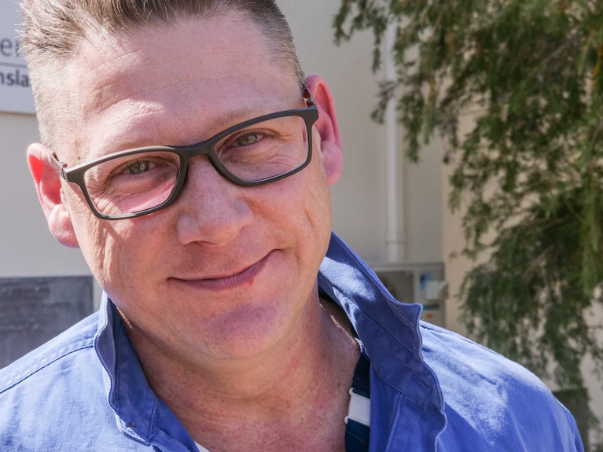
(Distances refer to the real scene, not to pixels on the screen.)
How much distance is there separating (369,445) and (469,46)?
2866mm

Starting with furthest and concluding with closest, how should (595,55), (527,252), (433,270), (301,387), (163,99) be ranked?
1. (433,270)
2. (527,252)
3. (595,55)
4. (301,387)
5. (163,99)

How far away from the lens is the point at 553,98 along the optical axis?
3.23 m

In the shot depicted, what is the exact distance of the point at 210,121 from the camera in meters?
1.29

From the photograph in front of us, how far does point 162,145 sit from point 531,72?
250cm

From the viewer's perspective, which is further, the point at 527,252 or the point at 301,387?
the point at 527,252

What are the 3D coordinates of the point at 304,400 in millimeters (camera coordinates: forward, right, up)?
(1567, 7, -376)

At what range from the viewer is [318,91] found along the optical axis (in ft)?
5.34

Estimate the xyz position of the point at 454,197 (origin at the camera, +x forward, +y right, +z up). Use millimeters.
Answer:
(3908, 820, 151)

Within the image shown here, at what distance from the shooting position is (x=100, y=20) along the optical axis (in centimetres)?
135

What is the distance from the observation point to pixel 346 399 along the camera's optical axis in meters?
1.61

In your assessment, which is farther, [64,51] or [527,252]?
[527,252]

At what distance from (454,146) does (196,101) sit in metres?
3.13

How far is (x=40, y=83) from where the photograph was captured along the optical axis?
145 centimetres

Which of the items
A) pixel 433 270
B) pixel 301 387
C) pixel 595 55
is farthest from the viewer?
pixel 433 270

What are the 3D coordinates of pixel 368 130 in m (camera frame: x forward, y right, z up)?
(5.19, 0.48, 0.68)

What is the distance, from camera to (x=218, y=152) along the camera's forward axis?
131 cm

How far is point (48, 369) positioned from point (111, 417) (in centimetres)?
20

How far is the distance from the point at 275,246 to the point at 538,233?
2.66m

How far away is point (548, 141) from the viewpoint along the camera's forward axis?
3532 millimetres

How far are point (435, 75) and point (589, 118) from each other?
1.36 m

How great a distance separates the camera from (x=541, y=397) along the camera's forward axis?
1660mm

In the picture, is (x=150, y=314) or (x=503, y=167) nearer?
(x=150, y=314)
